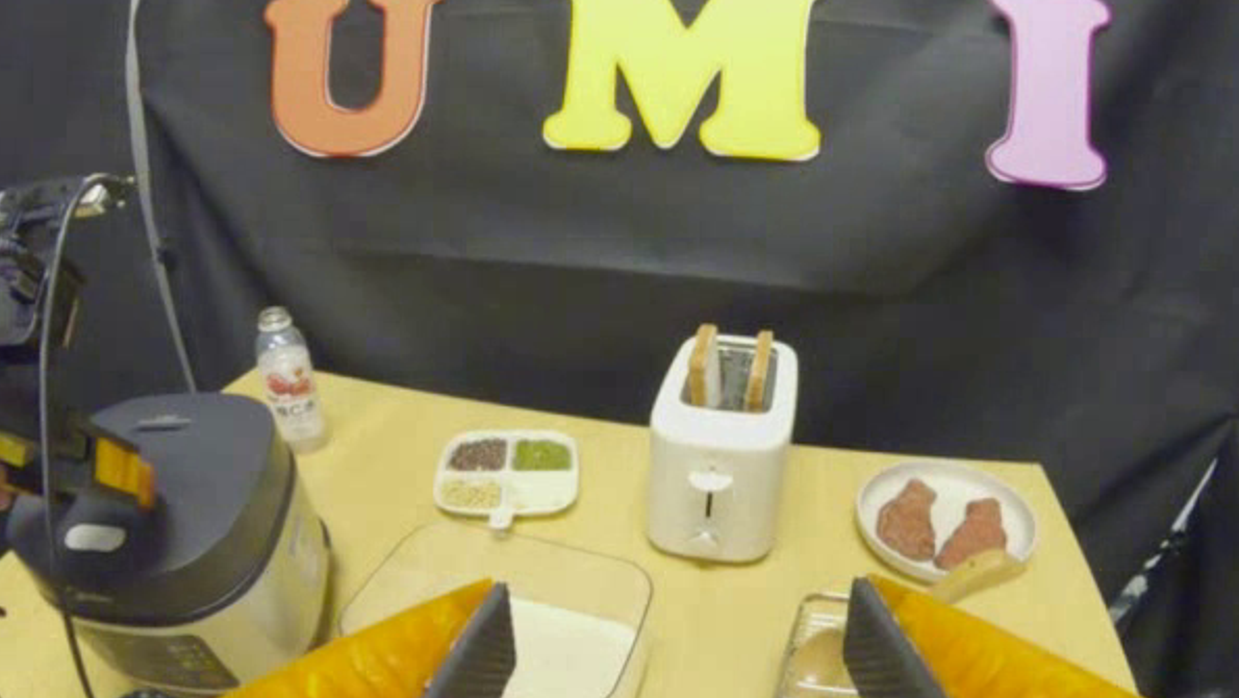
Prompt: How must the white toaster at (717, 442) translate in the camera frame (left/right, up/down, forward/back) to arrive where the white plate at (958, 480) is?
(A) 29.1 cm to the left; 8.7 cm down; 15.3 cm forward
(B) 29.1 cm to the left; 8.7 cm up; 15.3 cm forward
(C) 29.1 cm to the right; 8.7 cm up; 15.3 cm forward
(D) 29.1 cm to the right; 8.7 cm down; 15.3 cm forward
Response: D

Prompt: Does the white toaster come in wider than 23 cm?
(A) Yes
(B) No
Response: B

